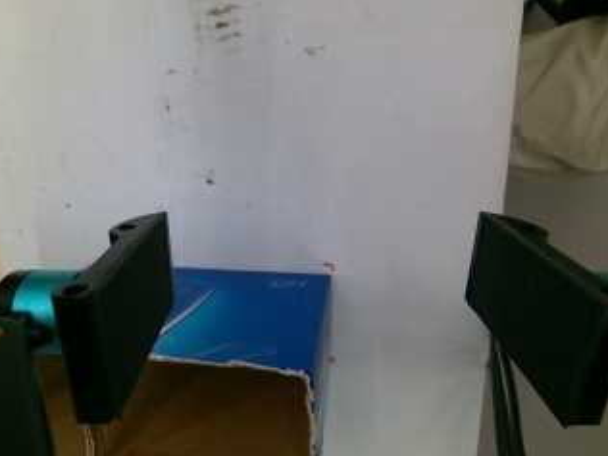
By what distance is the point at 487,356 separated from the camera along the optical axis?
0.385 metres

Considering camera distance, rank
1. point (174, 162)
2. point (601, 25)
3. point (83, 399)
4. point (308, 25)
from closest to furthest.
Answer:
point (83, 399)
point (308, 25)
point (174, 162)
point (601, 25)

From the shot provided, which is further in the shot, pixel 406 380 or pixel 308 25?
pixel 406 380

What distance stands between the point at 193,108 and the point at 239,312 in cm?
19.0

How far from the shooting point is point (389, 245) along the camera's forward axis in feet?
1.234

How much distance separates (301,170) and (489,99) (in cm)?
16.3

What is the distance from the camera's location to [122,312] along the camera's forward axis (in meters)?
0.077

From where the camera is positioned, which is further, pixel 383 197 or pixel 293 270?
pixel 293 270

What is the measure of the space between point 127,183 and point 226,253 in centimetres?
11.7

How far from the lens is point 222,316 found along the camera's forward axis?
0.299 m

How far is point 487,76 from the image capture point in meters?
0.335

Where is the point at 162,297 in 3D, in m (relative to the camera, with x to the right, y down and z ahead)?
(-0.034, 0.016, 0.098)

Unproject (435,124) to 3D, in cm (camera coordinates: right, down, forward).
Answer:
(10.8, -8.6, 34.9)

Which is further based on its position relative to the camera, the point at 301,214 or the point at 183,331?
the point at 301,214

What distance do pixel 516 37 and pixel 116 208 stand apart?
379 mm

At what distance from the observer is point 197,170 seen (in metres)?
0.384

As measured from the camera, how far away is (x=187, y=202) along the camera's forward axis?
39.3cm

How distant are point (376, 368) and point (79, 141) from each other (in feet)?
1.182

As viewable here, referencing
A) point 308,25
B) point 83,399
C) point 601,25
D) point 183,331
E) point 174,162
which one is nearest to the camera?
point 83,399

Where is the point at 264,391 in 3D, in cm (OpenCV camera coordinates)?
(-3.6, 14.6, 37.1)

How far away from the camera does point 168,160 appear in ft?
1.267

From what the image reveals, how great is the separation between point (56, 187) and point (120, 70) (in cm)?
13.6

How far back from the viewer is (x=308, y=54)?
350 mm
